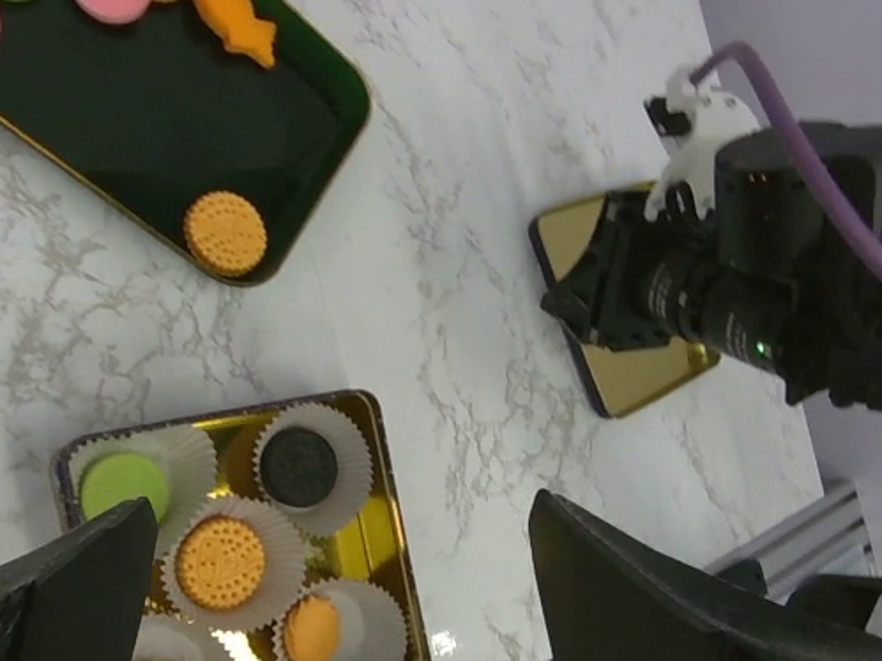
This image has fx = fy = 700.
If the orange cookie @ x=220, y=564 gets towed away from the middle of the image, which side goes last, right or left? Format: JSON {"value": "right"}
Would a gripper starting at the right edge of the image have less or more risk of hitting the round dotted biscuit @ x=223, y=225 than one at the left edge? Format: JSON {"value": "less"}
